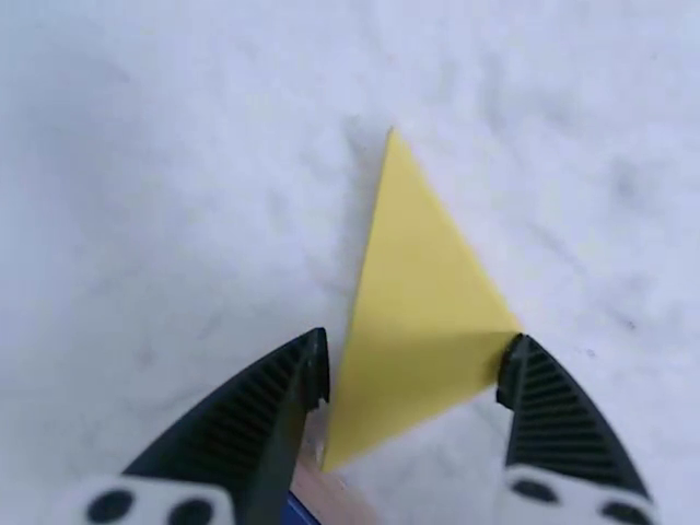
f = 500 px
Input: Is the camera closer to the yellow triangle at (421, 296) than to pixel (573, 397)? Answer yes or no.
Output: no
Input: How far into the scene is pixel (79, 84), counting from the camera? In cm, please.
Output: 13.1 cm
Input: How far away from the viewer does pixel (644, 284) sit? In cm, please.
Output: 11.8 cm
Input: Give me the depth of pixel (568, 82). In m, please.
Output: 0.106 m
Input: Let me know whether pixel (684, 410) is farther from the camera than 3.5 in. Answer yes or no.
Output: yes
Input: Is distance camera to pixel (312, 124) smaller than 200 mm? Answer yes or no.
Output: yes
